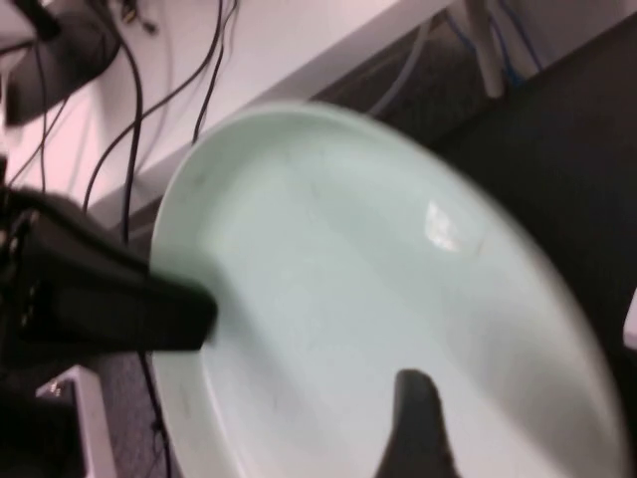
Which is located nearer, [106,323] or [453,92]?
[106,323]

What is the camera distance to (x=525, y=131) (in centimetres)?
51.4

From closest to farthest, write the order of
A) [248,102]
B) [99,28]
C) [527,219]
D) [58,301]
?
[58,301], [527,219], [248,102], [99,28]

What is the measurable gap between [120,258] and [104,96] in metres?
0.506

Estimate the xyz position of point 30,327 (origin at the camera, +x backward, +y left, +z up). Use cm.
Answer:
(-20.4, 9.6, -2.5)

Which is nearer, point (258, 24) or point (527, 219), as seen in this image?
point (527, 219)

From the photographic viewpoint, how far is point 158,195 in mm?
609

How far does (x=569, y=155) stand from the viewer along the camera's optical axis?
486 mm

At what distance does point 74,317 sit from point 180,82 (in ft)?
1.516

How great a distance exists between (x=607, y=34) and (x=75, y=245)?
49.0cm

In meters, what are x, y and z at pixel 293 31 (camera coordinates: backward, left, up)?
(-0.568, 0.022, 0.207)

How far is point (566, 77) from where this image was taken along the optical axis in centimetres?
52.2

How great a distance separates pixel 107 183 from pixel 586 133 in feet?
1.442

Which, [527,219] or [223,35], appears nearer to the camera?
[527,219]

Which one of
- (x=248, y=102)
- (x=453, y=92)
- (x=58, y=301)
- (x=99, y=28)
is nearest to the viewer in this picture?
(x=58, y=301)

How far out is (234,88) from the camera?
569 mm

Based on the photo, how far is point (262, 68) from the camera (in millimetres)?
564

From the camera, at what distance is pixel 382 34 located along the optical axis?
53.7 centimetres

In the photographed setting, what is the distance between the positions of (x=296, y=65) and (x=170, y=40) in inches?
8.11

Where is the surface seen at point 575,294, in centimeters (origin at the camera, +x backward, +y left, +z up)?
(-43.2, -18.4, -3.0)

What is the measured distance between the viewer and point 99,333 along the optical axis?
0.213m

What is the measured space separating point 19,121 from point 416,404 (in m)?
0.767

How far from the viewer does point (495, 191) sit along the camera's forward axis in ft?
1.637
